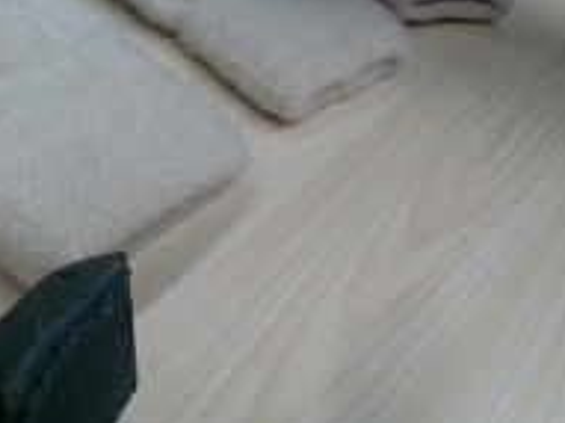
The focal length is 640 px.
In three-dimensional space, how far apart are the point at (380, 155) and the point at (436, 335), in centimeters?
6.8 cm
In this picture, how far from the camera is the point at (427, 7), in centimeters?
26.5 cm
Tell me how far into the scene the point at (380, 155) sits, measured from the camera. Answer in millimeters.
214 mm
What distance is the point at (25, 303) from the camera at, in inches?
3.2 in
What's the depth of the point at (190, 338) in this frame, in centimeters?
15.2 cm
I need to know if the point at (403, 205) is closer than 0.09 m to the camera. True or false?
false
